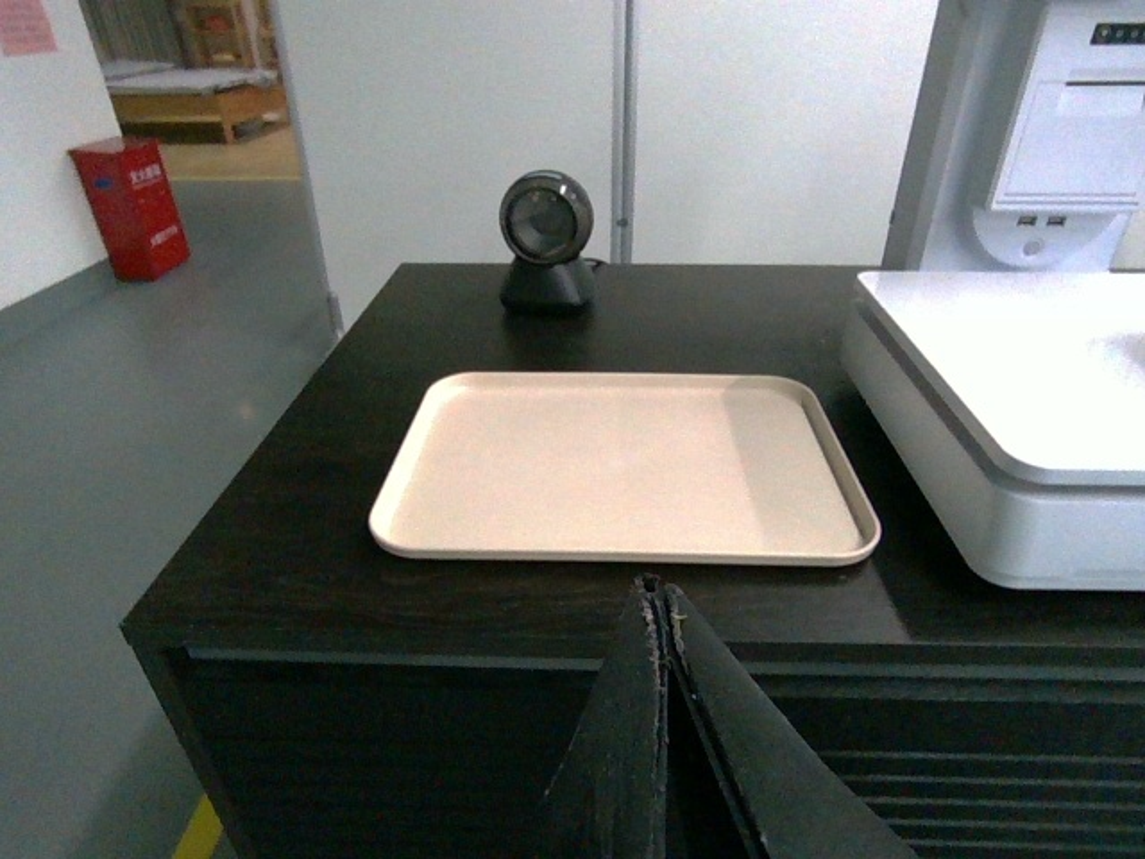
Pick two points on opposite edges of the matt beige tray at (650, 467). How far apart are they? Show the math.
Actual span ~ 30.0 cm
Edges: (393, 462), (851, 472)
Apparent span = sqrt((851 - 393)**2 + (472 - 462)**2) = 458 px
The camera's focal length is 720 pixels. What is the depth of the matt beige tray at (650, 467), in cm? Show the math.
Distance = focal length * actual span / apparent span = 720 * 30.0 / 458 = 47.2 cm
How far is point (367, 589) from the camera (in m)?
0.40
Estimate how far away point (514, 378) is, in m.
0.59
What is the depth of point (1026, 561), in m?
0.36
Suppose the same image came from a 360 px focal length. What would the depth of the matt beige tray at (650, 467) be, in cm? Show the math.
Distance = focal length * actual span / apparent span = 360 * 30.0 / 458 = 23.6 cm
